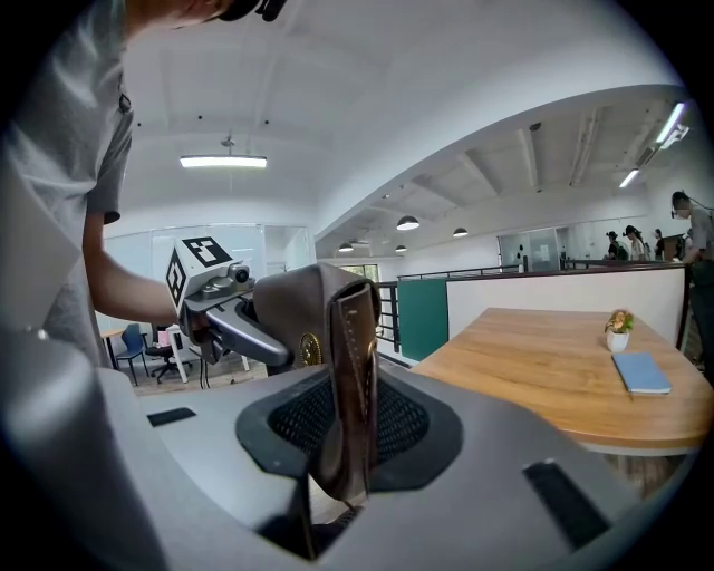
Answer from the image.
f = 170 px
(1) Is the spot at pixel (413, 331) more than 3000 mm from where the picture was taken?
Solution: no
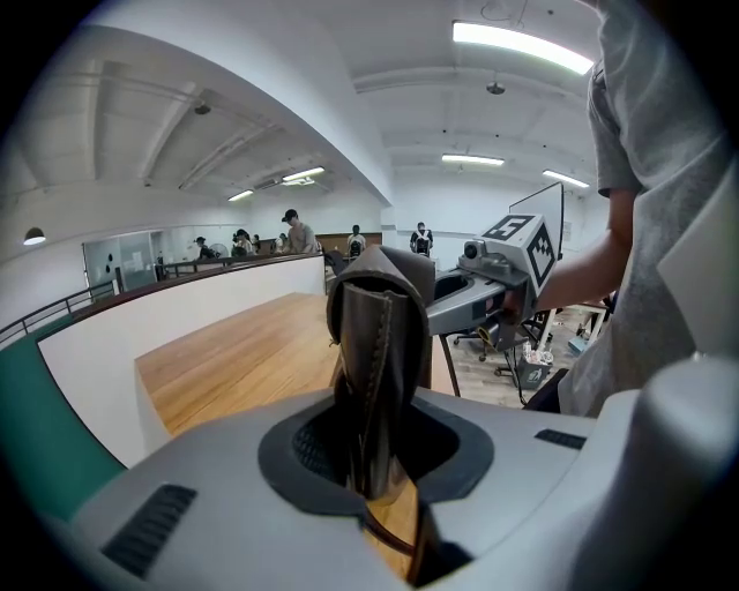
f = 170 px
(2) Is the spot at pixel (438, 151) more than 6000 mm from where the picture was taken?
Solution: no
